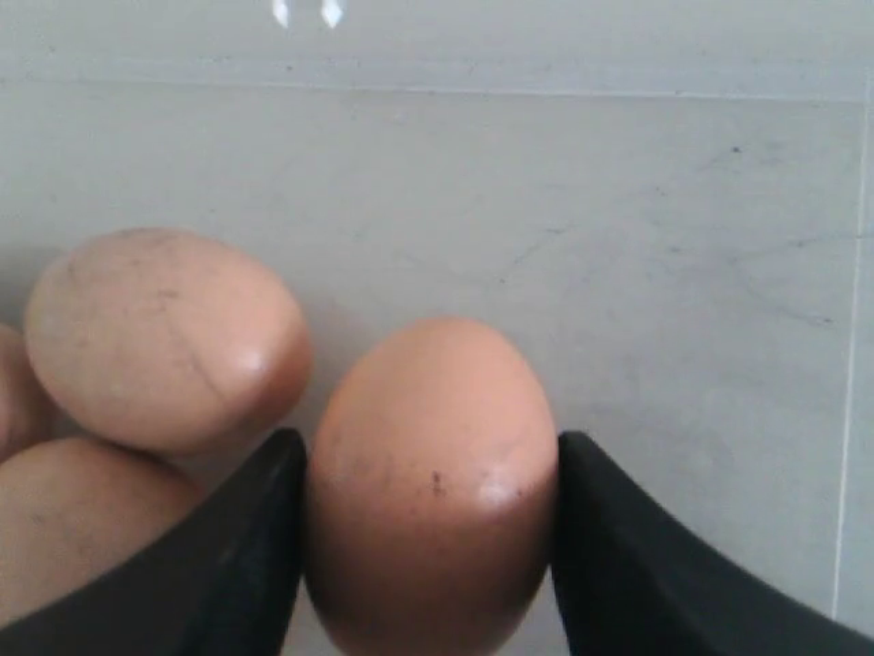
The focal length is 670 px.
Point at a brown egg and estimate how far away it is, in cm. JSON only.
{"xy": [432, 474], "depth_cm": 8.9}
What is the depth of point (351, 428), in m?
0.10
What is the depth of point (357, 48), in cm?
17.5
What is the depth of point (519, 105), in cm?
15.7
